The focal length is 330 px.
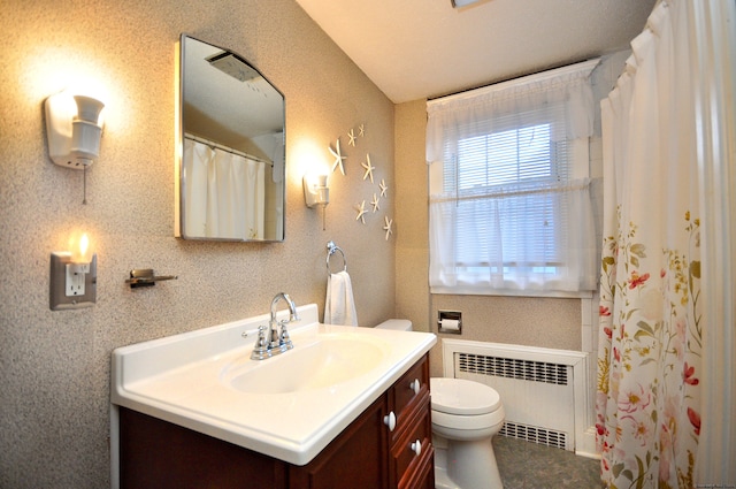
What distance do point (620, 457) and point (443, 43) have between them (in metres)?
2.02

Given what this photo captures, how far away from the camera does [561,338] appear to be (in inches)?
77.5

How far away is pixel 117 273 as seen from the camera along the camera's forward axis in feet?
2.69

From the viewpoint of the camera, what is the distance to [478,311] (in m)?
2.18

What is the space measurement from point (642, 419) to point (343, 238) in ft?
4.59

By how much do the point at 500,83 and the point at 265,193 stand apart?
1767 millimetres

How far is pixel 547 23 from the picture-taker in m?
1.66

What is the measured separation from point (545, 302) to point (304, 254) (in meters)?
1.51

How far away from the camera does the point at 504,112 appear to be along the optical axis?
2113 millimetres

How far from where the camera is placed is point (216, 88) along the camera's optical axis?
109 centimetres

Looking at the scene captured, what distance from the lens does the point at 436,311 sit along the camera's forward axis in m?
2.31

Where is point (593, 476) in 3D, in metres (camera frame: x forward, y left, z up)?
(1.71, -1.18, -1.21)

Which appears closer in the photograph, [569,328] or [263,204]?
[263,204]

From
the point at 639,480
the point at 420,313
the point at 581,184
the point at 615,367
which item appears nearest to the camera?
the point at 639,480

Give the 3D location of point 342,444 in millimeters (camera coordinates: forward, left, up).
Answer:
(695, 55, -424)

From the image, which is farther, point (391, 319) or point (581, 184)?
point (391, 319)

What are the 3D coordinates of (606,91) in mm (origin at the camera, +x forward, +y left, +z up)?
(1899, -1383, 886)

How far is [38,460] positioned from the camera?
0.68 metres

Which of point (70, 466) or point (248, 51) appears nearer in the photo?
point (70, 466)

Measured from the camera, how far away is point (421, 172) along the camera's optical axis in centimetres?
238

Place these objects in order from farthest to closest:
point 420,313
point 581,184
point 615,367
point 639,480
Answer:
point 420,313 > point 581,184 > point 615,367 > point 639,480

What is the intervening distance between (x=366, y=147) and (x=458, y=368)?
1569 millimetres

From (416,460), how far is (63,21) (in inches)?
60.9
